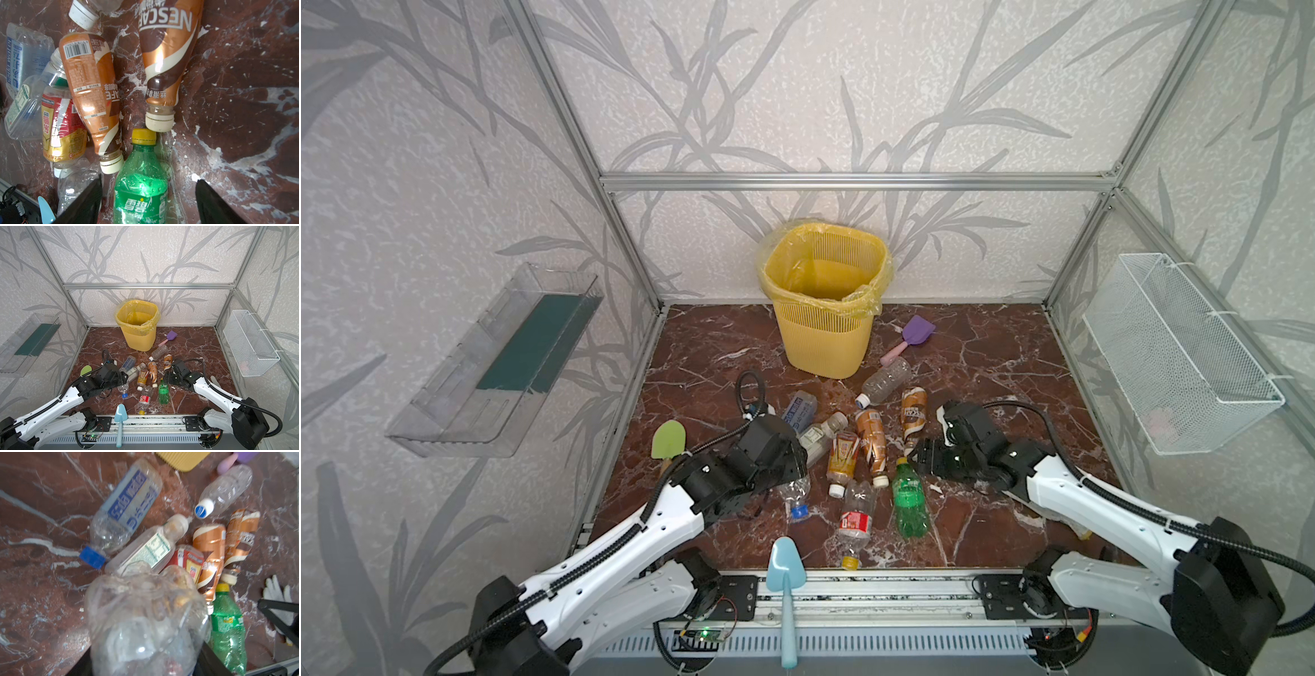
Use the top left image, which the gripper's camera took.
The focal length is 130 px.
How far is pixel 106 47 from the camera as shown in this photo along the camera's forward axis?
156 millimetres

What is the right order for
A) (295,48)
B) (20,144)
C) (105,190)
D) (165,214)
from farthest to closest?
(20,144) → (105,190) → (165,214) → (295,48)

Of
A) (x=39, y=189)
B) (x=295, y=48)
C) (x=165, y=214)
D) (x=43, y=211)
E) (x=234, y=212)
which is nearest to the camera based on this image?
(x=234, y=212)

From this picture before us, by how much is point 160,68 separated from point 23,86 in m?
0.228

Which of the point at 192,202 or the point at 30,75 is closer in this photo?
the point at 192,202

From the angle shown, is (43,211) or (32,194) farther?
(32,194)

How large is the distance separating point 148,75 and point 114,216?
143 mm

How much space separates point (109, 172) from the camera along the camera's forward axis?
169mm

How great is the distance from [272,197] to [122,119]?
0.184 metres

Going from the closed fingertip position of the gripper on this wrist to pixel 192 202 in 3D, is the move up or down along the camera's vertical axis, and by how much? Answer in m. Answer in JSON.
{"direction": "down", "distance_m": 0.051}

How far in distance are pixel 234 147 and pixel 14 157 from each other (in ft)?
1.819

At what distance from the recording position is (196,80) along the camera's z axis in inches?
5.66

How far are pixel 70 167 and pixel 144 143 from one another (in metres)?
0.122

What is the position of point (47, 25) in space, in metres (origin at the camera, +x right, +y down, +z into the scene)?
(-0.211, -0.169, 0.258)

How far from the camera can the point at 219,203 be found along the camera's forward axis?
0.068m

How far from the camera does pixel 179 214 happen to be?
0.528ft

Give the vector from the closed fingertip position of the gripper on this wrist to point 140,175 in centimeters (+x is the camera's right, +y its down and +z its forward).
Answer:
(-0.6, 1.2, 3.9)

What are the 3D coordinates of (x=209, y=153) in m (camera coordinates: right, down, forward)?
(0.067, 0.044, 0.143)

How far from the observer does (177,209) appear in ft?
0.530

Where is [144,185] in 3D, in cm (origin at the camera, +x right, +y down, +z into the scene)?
(-0.5, 7.0, 12.8)

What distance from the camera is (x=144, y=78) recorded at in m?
0.171

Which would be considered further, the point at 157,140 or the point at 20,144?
the point at 20,144

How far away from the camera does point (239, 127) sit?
12.9 cm

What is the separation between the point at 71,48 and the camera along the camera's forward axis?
0.135 metres

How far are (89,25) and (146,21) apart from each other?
10.9 cm

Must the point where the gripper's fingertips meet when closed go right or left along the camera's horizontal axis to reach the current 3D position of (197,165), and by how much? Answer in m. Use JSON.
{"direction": "right", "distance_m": 0.059}

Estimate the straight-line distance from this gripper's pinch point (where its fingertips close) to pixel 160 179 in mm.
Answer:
49
